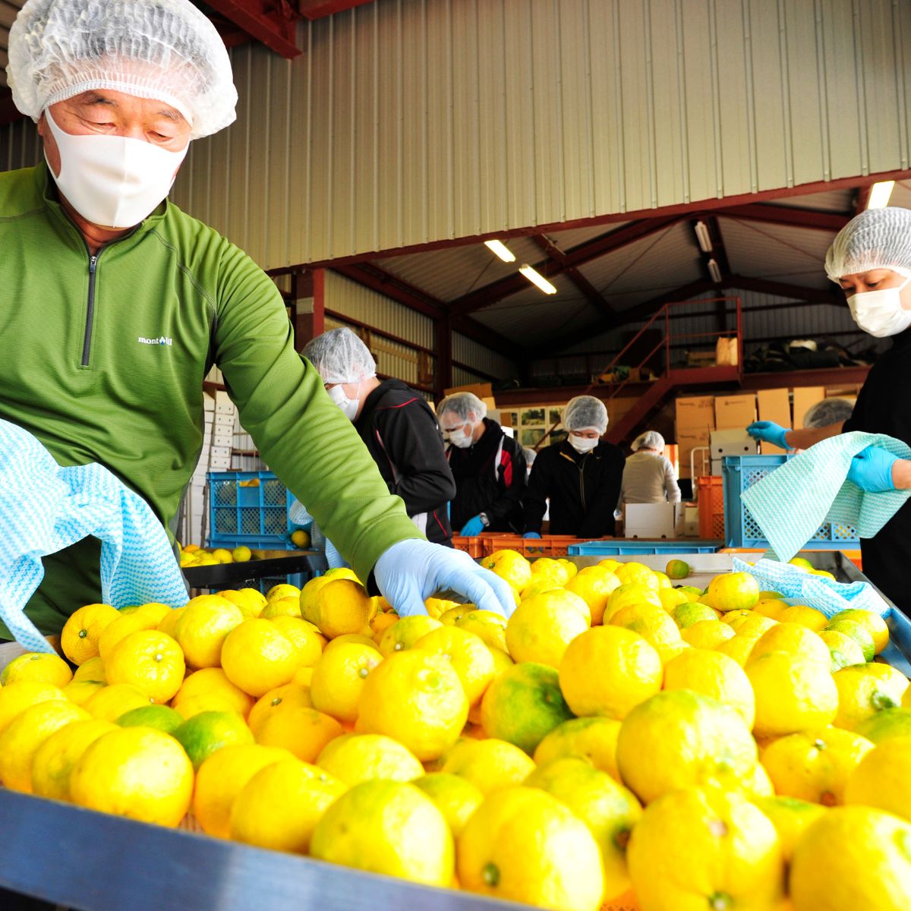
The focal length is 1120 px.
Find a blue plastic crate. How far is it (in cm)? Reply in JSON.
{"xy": [639, 547], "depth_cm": 311.9}
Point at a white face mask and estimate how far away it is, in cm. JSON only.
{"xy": [114, 176], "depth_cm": 139.8}
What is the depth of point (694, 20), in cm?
460.7
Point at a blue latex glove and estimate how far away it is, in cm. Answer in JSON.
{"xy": [436, 575], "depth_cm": 125.2}
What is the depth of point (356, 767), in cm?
86.6
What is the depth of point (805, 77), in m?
4.37
